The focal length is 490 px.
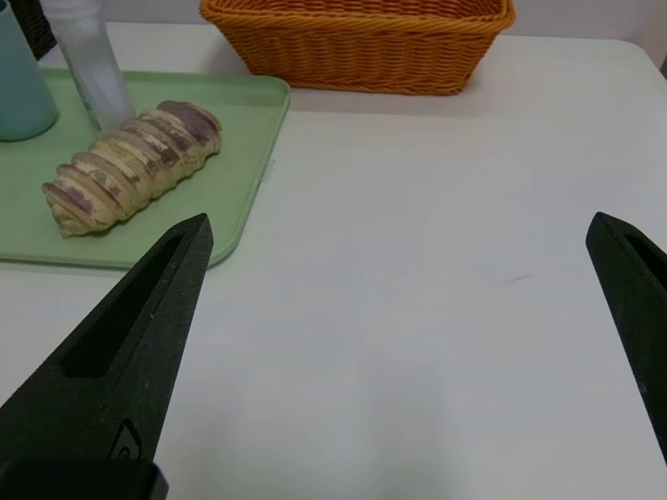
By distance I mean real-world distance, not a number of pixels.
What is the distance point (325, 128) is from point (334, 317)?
0.219 m

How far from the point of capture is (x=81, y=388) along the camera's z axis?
73 millimetres

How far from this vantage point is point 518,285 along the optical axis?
0.324 meters

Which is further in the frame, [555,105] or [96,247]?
[555,105]

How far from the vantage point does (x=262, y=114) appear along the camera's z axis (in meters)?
0.479

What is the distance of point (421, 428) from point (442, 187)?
206mm

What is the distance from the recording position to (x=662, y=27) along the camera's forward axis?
1.872 ft

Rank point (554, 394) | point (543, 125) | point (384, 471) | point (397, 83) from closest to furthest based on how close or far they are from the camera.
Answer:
point (384, 471) < point (554, 394) < point (543, 125) < point (397, 83)

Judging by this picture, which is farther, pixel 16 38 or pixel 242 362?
pixel 16 38

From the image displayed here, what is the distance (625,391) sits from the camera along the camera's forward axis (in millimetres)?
268

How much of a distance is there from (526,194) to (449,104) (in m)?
0.149

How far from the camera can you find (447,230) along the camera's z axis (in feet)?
1.191

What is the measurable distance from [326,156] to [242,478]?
0.274 m

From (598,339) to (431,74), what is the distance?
0.299m

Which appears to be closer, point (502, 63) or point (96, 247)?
point (96, 247)

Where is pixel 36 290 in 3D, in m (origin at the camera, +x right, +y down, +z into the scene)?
(-0.200, 0.027, 0.337)

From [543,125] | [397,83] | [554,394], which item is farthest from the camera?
[397,83]

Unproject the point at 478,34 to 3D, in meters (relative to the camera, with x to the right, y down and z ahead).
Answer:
(0.128, -0.189, 0.421)

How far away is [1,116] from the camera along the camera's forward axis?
0.435 metres

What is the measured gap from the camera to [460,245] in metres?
0.351

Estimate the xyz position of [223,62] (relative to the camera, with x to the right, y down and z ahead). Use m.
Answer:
(-0.125, -0.214, 0.562)

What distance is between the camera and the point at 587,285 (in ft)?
1.054

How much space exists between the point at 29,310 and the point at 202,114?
7.94 inches
